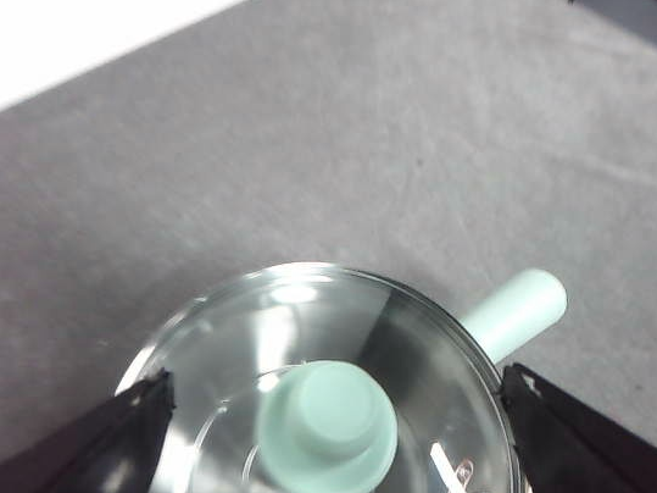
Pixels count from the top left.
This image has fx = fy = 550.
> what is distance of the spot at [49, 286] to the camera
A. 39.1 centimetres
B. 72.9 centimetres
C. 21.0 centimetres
A. 39.1 centimetres
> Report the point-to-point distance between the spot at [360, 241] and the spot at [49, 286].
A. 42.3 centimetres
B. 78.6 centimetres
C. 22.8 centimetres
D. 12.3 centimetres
C. 22.8 centimetres
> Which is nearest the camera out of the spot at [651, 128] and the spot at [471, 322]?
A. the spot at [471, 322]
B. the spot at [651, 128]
A. the spot at [471, 322]
